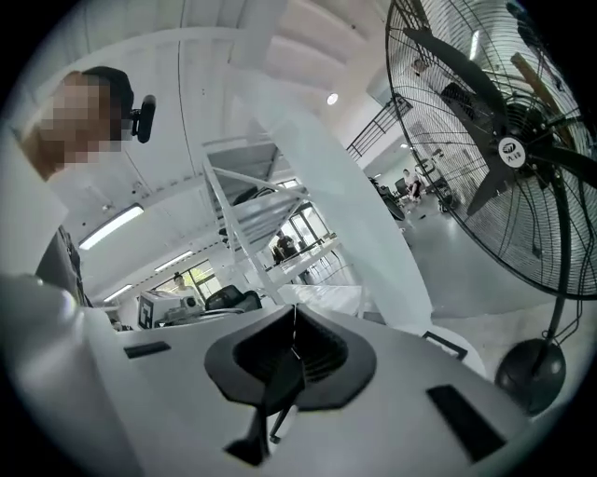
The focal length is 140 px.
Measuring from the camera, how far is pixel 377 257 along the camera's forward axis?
62.0 cm

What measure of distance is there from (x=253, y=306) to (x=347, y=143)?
256.05 inches

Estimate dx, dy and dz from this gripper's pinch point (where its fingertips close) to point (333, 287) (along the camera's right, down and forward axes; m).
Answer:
(0.341, 0.445, 1.169)

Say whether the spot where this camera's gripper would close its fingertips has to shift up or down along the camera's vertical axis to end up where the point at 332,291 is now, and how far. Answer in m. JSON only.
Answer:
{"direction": "down", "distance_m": 0.456}

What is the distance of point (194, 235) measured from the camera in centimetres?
339.9

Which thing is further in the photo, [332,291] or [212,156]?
[332,291]

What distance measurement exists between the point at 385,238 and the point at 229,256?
484.2 cm

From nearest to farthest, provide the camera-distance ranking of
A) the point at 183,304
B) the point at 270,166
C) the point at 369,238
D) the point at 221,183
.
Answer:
the point at 183,304 < the point at 369,238 < the point at 221,183 < the point at 270,166

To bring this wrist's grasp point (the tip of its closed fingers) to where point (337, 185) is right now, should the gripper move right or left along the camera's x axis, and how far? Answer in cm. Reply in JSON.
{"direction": "right", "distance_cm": 19.7}

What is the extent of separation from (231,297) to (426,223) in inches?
123.50

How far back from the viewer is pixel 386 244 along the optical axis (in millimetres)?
612

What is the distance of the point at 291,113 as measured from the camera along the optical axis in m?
0.65

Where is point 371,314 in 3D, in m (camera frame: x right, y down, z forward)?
(0.647, 0.701, 1.066)

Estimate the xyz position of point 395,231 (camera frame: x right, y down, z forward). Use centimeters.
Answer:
(52.7, -2.1, 67.3)

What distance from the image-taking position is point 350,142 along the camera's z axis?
5.03 m

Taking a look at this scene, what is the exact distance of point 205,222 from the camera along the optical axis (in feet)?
10.74

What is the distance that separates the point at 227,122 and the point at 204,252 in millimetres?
4347

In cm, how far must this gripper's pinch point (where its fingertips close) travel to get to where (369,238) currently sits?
61.5

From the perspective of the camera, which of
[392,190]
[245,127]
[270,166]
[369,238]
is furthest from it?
[392,190]

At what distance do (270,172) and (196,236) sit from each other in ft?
11.32

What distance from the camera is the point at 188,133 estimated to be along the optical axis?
1.22 metres

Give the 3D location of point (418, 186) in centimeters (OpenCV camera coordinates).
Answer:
(396.6, -160.9, 368.9)

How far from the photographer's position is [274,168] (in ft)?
3.98

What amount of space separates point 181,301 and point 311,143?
812 millimetres

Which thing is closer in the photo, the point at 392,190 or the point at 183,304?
the point at 183,304

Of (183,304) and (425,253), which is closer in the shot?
(183,304)

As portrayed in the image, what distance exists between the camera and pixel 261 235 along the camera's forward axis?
5.043 feet
